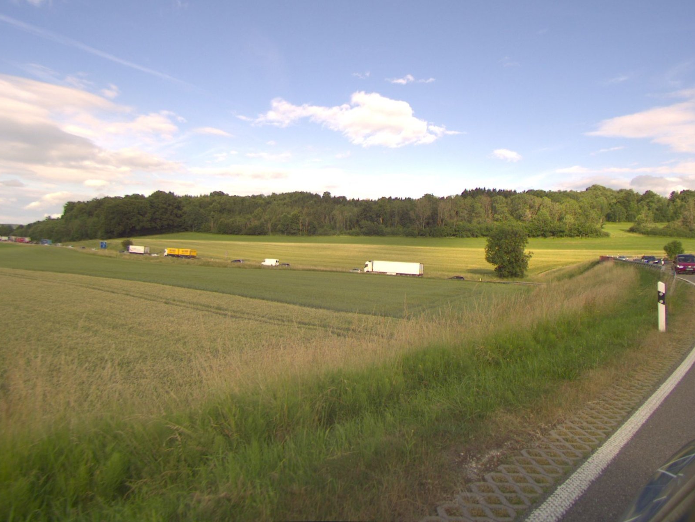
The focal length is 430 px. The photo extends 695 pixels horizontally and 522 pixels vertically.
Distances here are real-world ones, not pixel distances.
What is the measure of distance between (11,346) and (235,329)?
12.9m

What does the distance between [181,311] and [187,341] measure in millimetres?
12389

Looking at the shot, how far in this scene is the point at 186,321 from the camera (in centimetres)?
3172

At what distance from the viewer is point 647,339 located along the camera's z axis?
329 inches

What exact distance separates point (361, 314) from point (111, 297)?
23868mm

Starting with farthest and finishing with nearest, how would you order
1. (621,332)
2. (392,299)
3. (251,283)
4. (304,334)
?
1. (251,283)
2. (392,299)
3. (304,334)
4. (621,332)

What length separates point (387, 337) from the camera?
29907 millimetres

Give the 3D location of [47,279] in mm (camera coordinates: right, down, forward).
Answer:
(-39445, 2327, 54681)

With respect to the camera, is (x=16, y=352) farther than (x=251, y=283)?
No

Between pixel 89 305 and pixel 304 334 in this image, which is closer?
pixel 304 334

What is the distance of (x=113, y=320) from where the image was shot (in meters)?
29.7

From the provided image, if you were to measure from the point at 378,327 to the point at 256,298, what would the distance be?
20.8 m

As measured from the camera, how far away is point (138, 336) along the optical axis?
25491mm

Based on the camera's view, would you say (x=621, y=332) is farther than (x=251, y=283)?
No

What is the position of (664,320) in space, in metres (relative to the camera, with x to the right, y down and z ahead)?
(6.96, 1.25, 9.91)

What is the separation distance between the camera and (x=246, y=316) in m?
35.5

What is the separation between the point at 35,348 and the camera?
2040 cm

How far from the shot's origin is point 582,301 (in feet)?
36.0

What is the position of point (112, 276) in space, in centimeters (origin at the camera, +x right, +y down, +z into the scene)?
(-3713, 227, 6630)

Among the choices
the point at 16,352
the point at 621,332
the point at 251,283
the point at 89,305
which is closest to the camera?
the point at 621,332

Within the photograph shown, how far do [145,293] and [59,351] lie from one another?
87.7ft

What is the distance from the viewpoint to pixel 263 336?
89.5 feet

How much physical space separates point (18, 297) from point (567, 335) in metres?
43.4
